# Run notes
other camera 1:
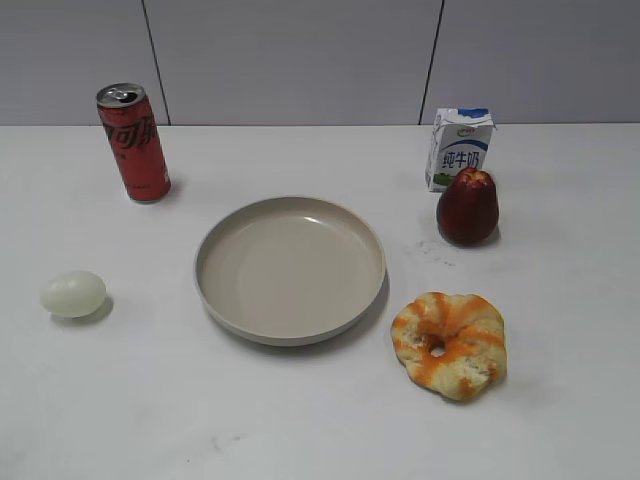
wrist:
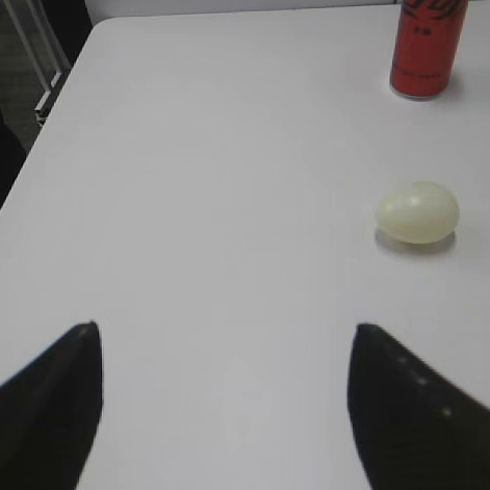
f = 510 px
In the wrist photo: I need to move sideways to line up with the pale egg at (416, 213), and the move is 134 millimetres right.
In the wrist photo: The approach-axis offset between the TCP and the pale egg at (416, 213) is 229 millimetres.
